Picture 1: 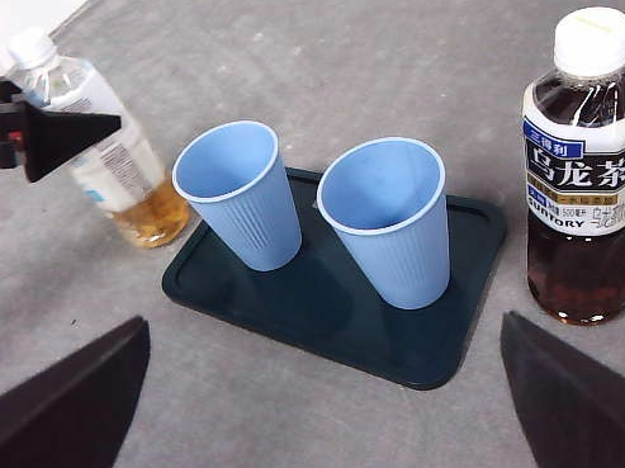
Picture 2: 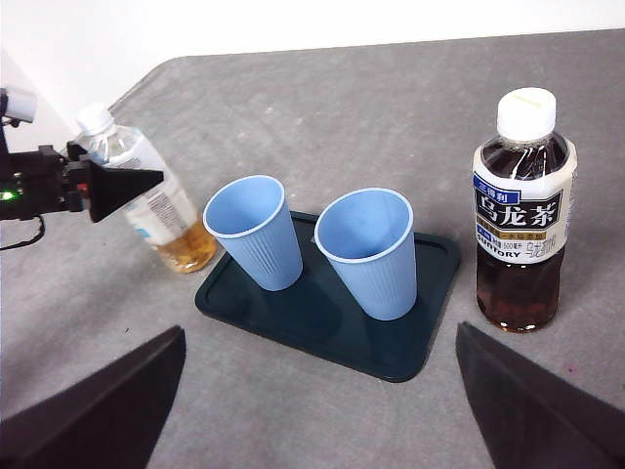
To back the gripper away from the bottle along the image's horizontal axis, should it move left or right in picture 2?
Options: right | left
left
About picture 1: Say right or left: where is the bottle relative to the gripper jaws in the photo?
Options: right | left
right
